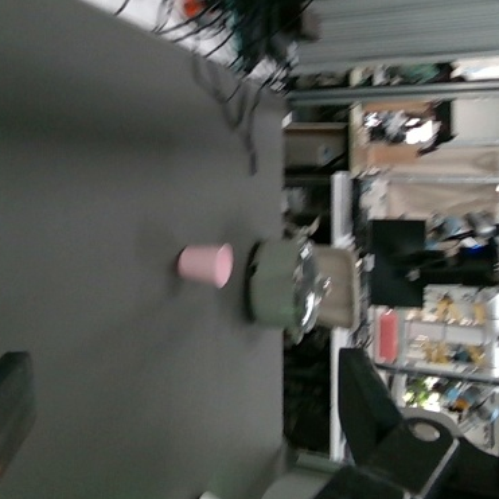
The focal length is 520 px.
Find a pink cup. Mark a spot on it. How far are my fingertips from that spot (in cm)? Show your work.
Where the fingertips would meet: at (188, 383), depth ≈ 16.4 cm
Pink cup: at (206, 264), depth ≈ 99.5 cm
Forward = object depth - fingertip depth = 99.5 - 16.4 = 83.1 cm
Right of the fingertips ≈ -1.7 cm
Down from the fingertips ≈ 8.7 cm
Total distance = √(forward² + right² + down²) = √(83.1² + (-1.7)² + 8.7²) = 83.6 cm
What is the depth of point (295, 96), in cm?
164.4
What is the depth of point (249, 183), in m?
1.38
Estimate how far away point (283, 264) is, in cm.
133.6
